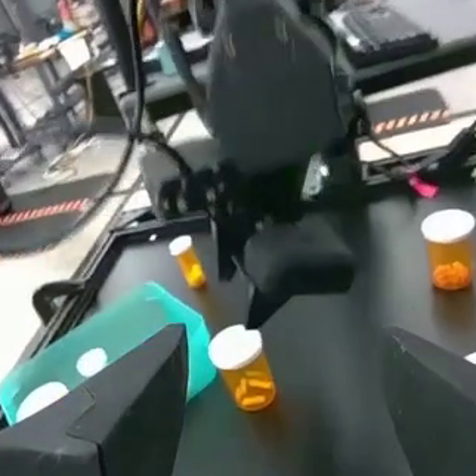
From one end to the other, the small bottle at [235, 346] is roughly 77 millimeters.
From where the picture was taken, the white round cap at [450, 222] is about 441 millimeters away.
The physical width of the small bottle at [235, 346] comes out to 38 millimeters.
